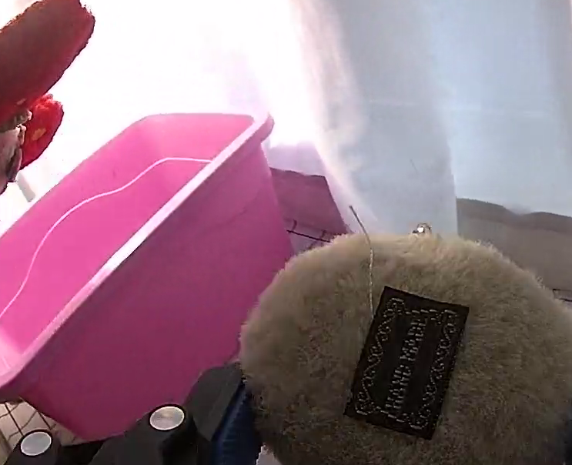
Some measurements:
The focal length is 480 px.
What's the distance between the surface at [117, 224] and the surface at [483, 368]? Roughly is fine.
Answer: 57 cm.
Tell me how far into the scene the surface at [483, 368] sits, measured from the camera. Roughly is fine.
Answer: 8 cm.
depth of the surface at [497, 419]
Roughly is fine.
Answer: 7 cm.
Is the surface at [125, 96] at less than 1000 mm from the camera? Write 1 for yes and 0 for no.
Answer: 1
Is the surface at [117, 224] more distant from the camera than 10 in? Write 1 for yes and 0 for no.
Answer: 1
